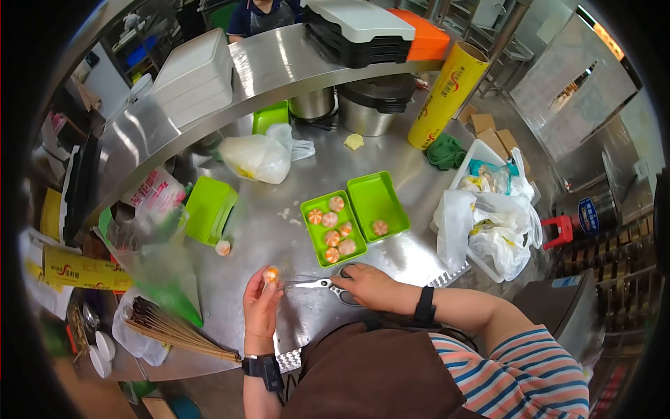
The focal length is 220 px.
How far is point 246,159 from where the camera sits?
1.540 ft

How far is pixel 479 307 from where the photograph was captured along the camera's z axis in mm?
284

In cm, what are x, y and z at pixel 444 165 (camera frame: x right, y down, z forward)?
(30.6, -17.4, 59.9)

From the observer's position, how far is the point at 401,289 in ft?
1.239

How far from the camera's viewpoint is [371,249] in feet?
1.826

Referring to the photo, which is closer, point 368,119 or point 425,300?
point 425,300

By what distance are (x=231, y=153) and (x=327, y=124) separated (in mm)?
343

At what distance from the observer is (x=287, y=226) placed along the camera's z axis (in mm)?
530

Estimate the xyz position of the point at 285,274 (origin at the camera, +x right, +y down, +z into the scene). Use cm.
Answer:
(-14.7, 13.1, 50.6)

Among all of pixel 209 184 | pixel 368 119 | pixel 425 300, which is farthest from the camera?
pixel 368 119

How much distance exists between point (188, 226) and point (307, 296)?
35.7 cm

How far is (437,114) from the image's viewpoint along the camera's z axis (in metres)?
0.476

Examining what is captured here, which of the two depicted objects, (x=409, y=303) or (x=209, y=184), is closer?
(x=409, y=303)

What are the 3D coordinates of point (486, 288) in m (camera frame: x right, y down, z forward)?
(1.041, 0.489, 1.280)

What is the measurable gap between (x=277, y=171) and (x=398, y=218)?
0.323 metres

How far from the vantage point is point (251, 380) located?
0.280m

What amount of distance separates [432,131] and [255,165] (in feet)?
1.582

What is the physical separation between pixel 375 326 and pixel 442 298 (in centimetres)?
12.7

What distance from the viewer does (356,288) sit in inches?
16.41

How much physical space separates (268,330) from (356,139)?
1.801 feet

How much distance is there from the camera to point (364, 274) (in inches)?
16.85

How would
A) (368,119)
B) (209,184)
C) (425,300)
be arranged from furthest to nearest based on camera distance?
(368,119)
(209,184)
(425,300)
